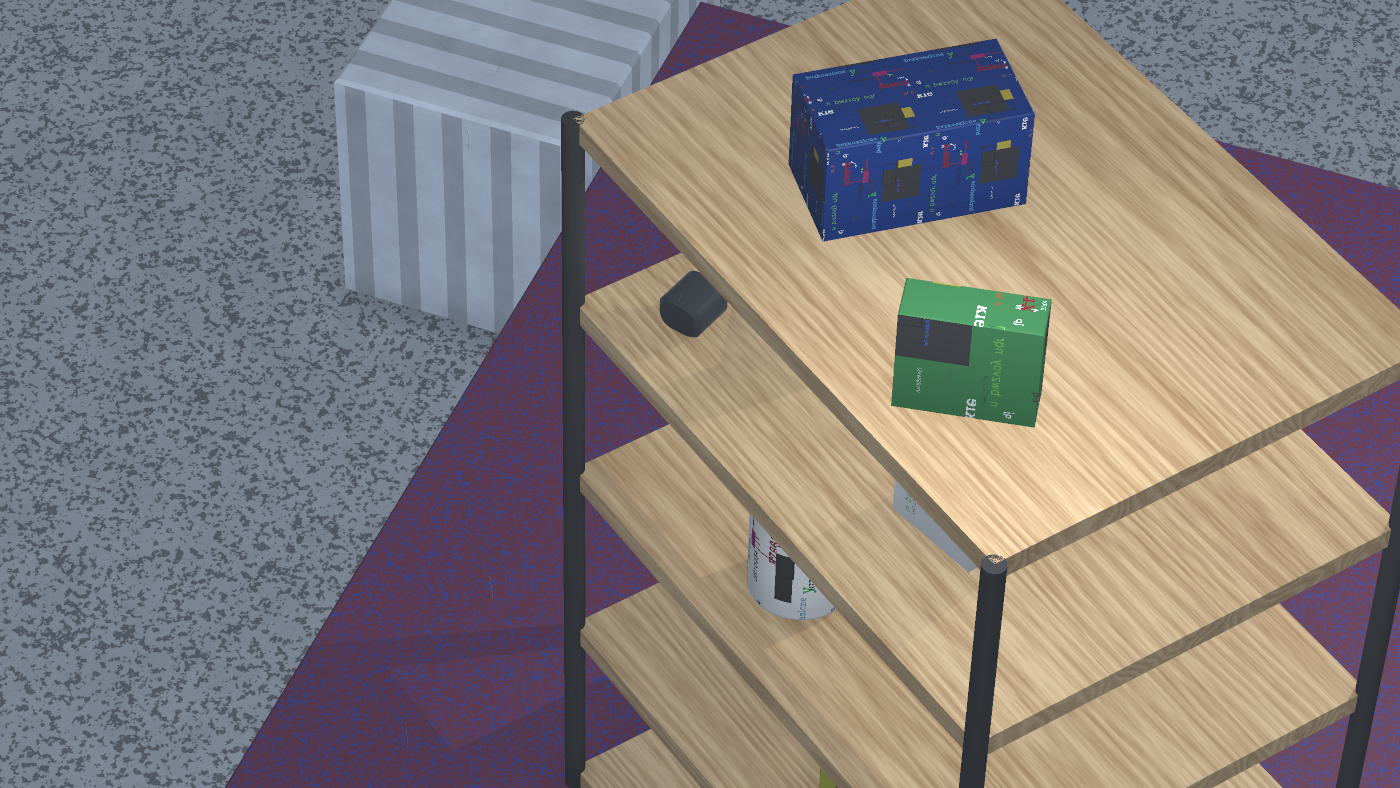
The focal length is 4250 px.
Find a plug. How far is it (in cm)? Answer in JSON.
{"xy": [691, 305], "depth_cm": 259.3}
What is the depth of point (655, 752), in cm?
296.7
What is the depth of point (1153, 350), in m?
2.40
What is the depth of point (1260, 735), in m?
2.60
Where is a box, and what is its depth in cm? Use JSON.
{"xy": [910, 139], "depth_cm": 241.4}
